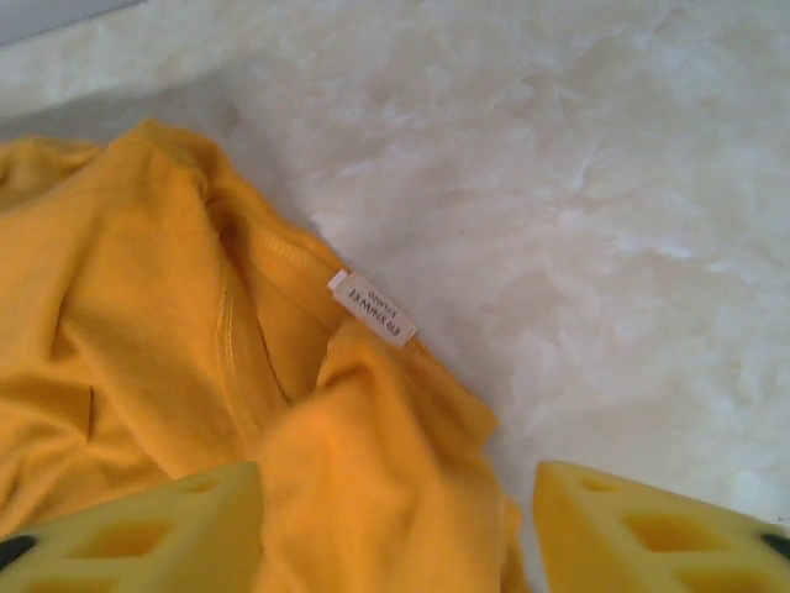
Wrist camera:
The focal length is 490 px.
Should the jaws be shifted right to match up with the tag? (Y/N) N.
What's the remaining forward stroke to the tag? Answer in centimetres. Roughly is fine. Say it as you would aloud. Thirteen centimetres.
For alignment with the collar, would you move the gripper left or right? Left.
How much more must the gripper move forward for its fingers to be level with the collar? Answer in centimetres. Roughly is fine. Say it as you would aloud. Fourteen centimetres.
